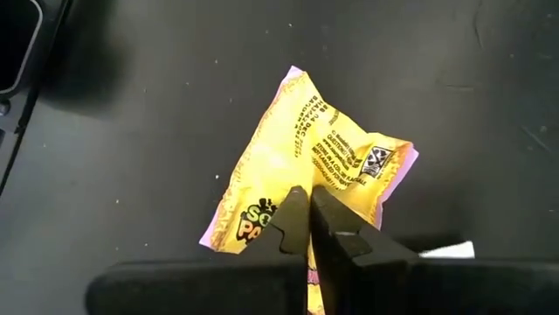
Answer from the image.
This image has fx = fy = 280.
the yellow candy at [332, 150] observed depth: 11.0 centimetres
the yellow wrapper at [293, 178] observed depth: 10.9 centimetres
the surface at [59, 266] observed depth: 13.4 centimetres
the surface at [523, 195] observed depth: 10.7 centimetres
